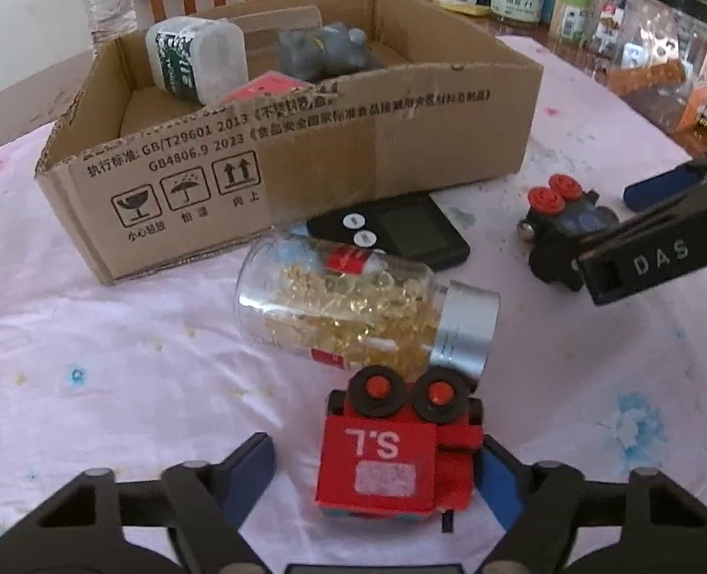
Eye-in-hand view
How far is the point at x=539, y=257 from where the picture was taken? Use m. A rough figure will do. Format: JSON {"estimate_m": 0.20}
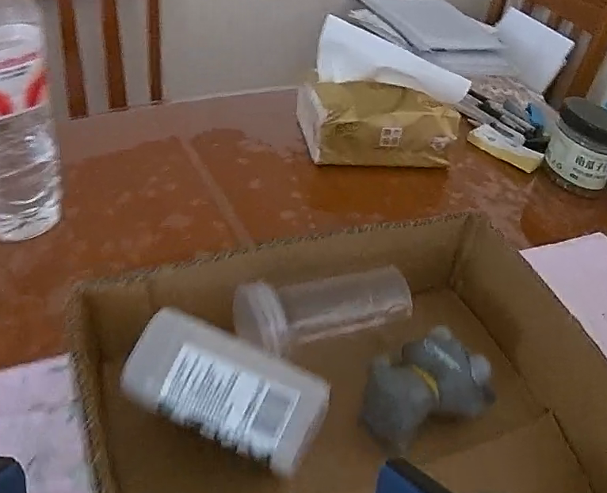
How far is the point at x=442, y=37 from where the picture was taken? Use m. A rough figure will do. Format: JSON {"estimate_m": 1.15}
